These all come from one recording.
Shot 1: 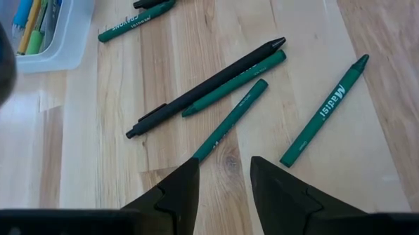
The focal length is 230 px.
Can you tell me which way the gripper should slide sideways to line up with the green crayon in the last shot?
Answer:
right
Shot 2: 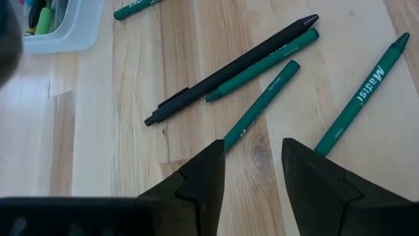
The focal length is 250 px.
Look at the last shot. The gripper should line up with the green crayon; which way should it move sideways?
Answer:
right
